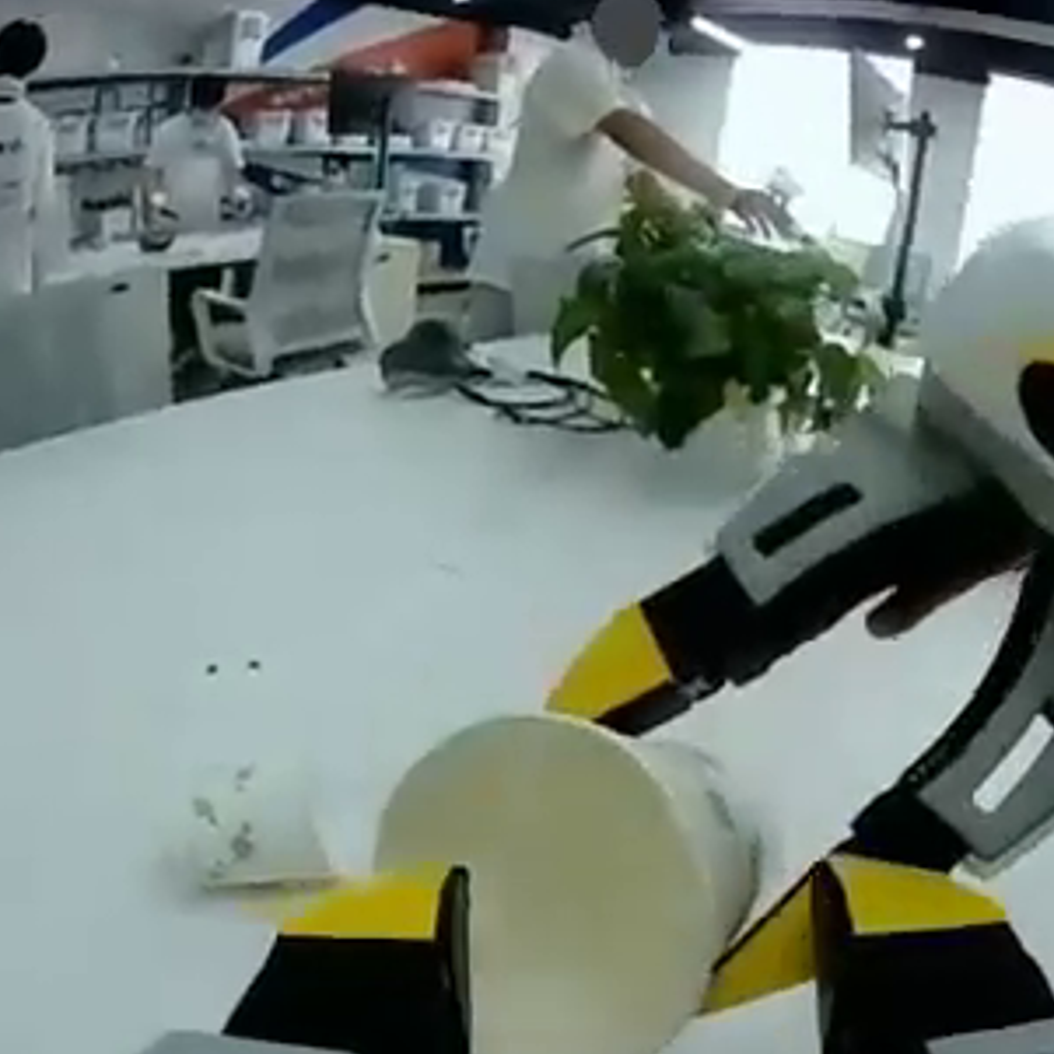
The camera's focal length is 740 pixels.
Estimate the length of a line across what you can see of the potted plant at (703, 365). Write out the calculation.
Real size ≈ 25.4 cm
Opposite edges: (656, 437), (780, 250)
Size in the image = sqrt((780 - 656)^2 + (437 - 250)^2) = 224 px
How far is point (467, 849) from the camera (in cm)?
13.2
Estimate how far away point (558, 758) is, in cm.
13.3
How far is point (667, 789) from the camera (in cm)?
12.7
